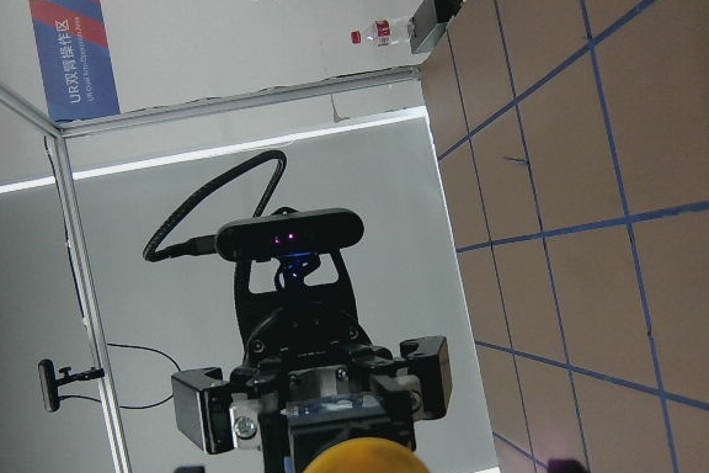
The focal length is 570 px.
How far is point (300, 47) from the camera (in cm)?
256.6
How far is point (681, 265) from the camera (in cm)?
68.2
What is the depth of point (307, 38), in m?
2.567
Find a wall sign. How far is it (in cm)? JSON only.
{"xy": [74, 53], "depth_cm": 250.1}
